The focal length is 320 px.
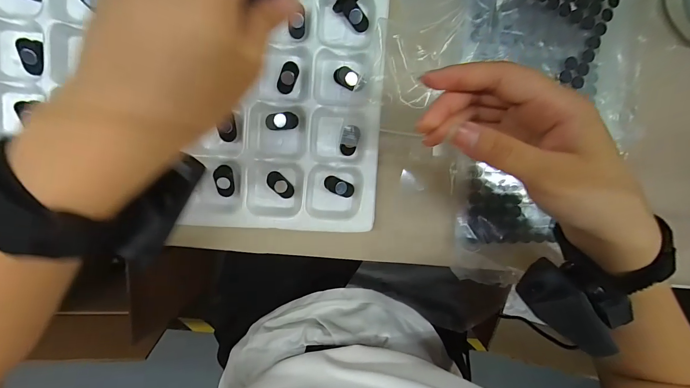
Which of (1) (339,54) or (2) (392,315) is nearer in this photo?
(1) (339,54)

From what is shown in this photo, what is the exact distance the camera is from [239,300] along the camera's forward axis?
408 mm

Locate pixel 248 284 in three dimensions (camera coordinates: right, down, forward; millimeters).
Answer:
(-124, 115, 411)

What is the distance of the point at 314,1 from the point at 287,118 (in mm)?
86

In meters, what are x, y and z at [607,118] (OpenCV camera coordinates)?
(0.222, -0.064, 0.273)

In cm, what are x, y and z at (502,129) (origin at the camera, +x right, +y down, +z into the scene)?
(9.5, -3.9, 19.3)

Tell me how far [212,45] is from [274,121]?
0.118 meters

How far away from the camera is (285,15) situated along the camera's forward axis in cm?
15.7

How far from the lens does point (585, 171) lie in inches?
5.73

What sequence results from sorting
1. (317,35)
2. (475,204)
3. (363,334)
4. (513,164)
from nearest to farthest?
(513,164)
(317,35)
(475,204)
(363,334)

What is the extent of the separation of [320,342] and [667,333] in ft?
0.878

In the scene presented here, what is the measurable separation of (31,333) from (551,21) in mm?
403

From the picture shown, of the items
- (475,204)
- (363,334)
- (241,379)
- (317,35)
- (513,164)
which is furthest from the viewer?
(241,379)

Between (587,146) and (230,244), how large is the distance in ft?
0.791

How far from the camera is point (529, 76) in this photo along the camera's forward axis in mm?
153

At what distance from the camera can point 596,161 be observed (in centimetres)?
14.5

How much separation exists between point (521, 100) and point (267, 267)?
0.348 metres

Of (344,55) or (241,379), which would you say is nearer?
(344,55)

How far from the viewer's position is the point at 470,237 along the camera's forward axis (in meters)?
0.264

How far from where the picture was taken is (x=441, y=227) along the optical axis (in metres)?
0.268

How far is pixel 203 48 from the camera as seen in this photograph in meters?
0.118

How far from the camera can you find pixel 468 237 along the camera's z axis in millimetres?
265

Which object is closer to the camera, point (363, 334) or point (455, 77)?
point (455, 77)
